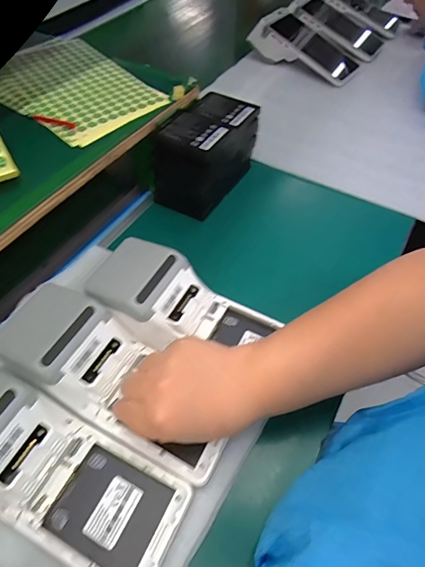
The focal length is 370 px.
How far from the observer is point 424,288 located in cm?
25.6

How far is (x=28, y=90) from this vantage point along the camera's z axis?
437 millimetres

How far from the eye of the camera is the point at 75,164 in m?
0.365

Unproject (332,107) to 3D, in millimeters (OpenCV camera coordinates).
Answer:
(197, -290, 618)

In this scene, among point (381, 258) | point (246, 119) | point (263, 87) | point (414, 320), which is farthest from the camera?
point (263, 87)

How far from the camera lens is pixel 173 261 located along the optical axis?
347 mm

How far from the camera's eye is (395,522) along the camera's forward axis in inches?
6.54

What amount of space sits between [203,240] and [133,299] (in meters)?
0.223

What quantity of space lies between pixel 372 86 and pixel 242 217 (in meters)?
0.359

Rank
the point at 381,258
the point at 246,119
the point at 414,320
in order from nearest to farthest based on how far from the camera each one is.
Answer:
the point at 414,320, the point at 246,119, the point at 381,258

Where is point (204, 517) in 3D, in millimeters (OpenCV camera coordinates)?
(-6, 171, 273)

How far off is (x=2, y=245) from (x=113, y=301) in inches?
3.97

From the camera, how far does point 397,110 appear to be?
23.68 inches

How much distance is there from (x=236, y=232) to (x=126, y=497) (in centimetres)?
35.2

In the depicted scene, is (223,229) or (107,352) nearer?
(107,352)

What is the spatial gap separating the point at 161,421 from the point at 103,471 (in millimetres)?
86

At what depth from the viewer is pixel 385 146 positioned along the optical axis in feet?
1.799

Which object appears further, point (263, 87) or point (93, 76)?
point (263, 87)

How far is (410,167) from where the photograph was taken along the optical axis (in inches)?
20.48

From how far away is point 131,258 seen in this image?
351mm

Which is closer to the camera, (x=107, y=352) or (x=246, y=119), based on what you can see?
(x=107, y=352)

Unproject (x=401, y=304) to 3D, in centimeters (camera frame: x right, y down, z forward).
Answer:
(13.1, 1.4, 25.9)

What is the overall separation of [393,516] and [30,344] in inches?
10.39
